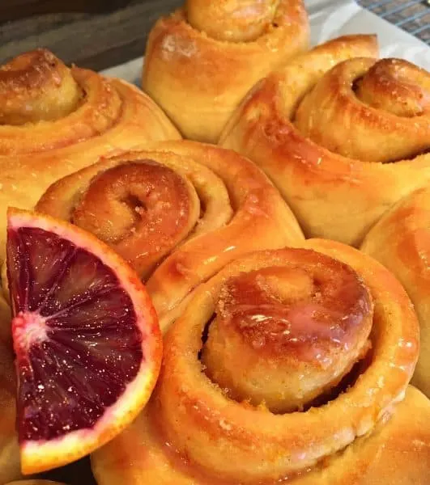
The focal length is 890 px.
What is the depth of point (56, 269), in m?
0.247
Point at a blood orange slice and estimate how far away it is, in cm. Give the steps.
Position in the image: (75, 340)
Edges: (61, 221), (85, 454)
Apparent size = √((85 - 61)² + (454 - 221)²) = 234 px
True size ≈ 6.2 cm
Distance from the camera = focal length · true size / apparent size = 890 · 6.2 / 234 = 23.6 cm
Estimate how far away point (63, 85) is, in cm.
34.8
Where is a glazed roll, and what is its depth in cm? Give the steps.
Position in the image: (174, 213)
Edges: (38, 204), (298, 225)
Apparent size = √((298 - 38)² + (225 - 204)²) = 261 px
True size ≈ 8.6 cm
Distance from the camera = focal length · true size / apparent size = 890 · 8.6 / 261 = 29.3 cm
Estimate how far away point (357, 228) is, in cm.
32.7
